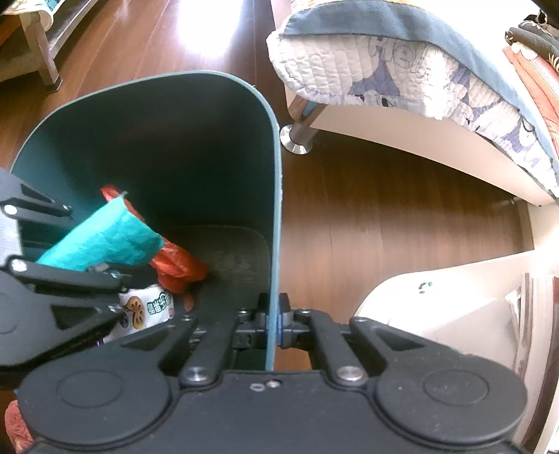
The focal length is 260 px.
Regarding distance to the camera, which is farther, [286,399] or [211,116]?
[211,116]

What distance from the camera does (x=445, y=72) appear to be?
0.623ft

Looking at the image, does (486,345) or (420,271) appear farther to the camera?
(420,271)

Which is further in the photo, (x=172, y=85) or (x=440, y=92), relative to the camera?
(x=440, y=92)

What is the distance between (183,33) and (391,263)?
818 millimetres

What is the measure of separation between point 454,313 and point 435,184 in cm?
50.8

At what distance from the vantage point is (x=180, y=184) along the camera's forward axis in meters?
0.23

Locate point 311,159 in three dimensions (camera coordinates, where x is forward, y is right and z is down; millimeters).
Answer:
(554, 83, -178)

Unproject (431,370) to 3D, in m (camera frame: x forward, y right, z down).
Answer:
(0.051, 0.040, 0.033)

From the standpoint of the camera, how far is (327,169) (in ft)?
1.85

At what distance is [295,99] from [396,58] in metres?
0.15

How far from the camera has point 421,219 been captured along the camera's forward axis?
643 mm

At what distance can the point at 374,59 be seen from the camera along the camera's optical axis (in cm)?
20.6

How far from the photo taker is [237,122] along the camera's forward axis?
0.478ft

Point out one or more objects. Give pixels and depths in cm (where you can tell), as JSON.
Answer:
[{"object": "wooden floor", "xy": [384, 227], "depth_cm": 58.7}, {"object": "bed", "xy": [402, 91], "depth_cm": 22.4}, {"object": "white snack packet", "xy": [147, 309]}, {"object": "red plastic bag", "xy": [178, 265]}]

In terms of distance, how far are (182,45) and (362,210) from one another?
0.63 metres

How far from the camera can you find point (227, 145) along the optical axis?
172mm

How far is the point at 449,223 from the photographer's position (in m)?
0.69
